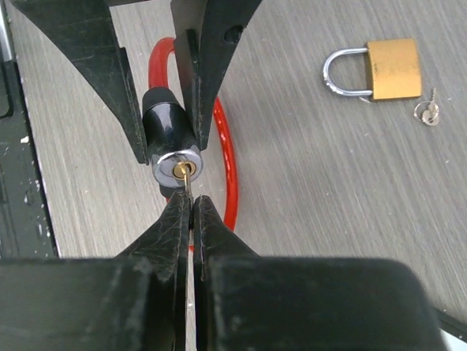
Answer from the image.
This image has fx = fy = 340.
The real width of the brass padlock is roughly 7 cm.
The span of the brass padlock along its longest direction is 10 cm.
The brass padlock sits 37 cm from the camera.
